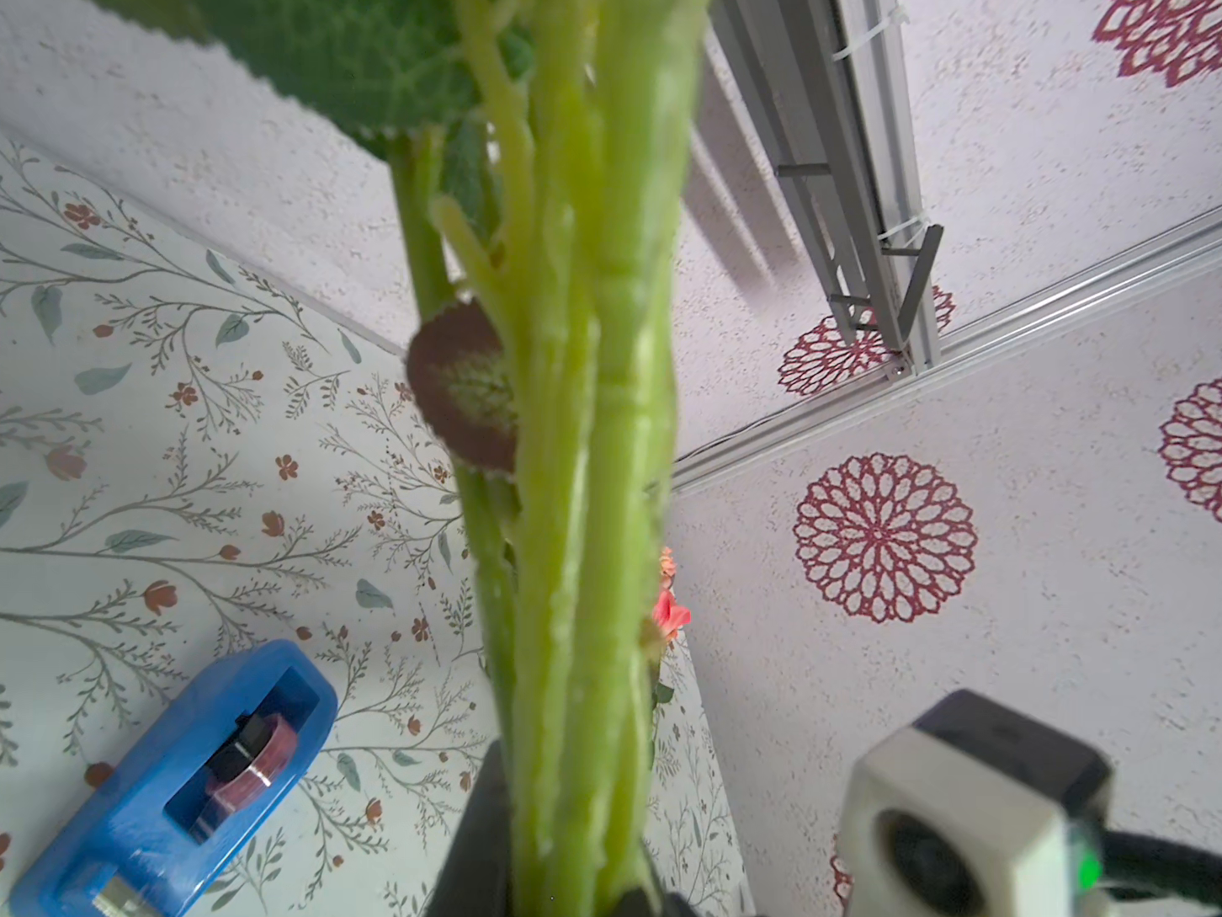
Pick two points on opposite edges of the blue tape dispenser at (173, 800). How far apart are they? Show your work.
Actual size ≈ 5.9 cm
Edges: (123, 758), (236, 853)
Size in pixels = √((236 - 123)² + (853 - 758)²) = 148 px
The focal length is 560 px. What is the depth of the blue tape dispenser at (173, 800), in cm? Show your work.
Depth = focal length · actual size / size in pixels = 560 · 5.9 / 148 = 22.3 cm
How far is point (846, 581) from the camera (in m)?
0.743
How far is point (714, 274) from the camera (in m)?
0.551
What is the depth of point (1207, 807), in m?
0.523
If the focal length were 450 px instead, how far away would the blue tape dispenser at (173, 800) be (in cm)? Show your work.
Depth = focal length · actual size / size in pixels = 450 · 5.9 / 148 = 17.9 cm
